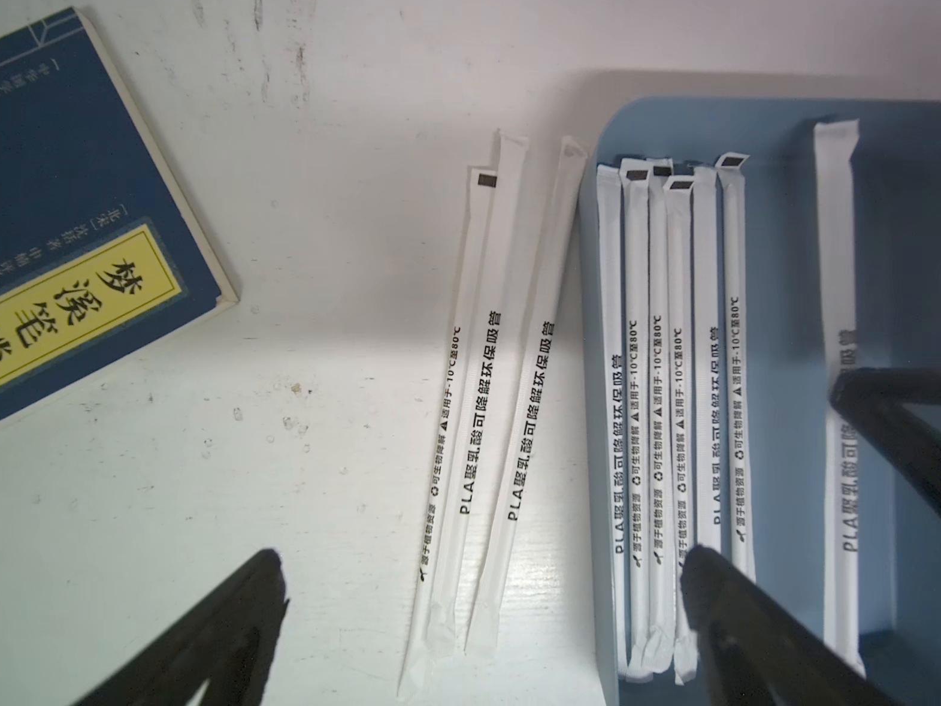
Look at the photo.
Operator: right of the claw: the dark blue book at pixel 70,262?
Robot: no
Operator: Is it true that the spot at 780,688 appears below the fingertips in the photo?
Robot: yes
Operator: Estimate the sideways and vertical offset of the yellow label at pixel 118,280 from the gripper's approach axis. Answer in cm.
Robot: 15.6 cm left, then 3.4 cm up
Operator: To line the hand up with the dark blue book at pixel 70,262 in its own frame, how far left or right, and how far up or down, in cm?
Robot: 17.4 cm left, then 4.1 cm up
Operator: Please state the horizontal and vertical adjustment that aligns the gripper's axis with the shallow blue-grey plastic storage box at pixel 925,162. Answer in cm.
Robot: 20.6 cm right, then 7.3 cm up
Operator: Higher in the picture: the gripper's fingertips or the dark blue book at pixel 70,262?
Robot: the dark blue book at pixel 70,262
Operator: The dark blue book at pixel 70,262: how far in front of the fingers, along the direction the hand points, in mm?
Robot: around 99 mm
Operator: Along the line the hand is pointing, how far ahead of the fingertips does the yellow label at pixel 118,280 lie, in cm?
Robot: around 9.8 cm
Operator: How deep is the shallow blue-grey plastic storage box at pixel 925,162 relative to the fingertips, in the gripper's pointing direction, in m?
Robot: around 0.145 m
